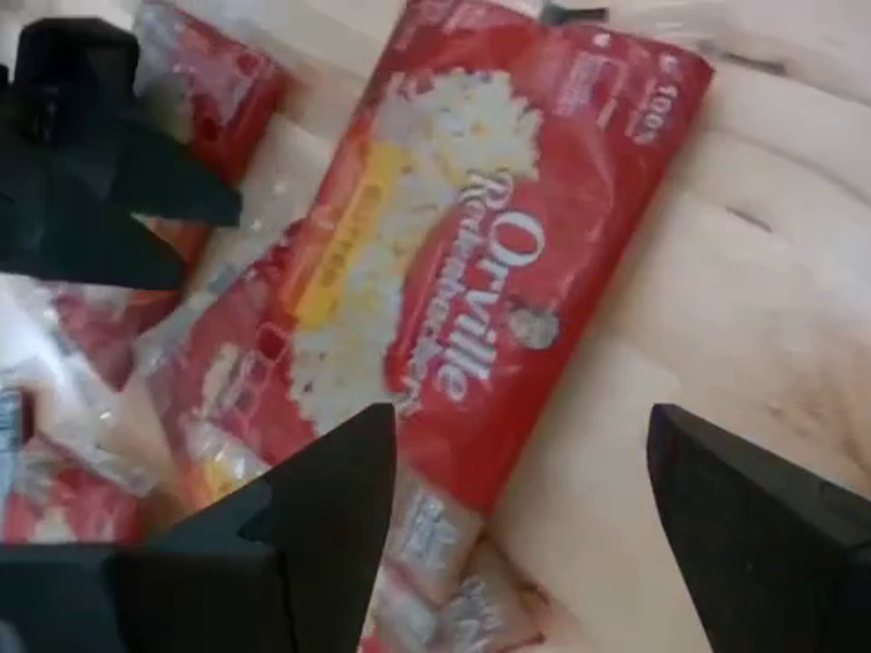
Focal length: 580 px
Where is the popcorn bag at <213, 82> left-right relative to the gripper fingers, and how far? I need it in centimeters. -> Estimate: 11.9 centimetres left.
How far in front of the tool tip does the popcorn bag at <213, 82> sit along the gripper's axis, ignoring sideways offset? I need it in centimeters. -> Something like 16.9 centimetres.
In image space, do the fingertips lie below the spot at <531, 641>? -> No.
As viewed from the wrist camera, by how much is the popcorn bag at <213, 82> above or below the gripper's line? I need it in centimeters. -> A correction of 6.7 centimetres up.
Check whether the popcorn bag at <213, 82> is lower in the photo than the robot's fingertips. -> No.
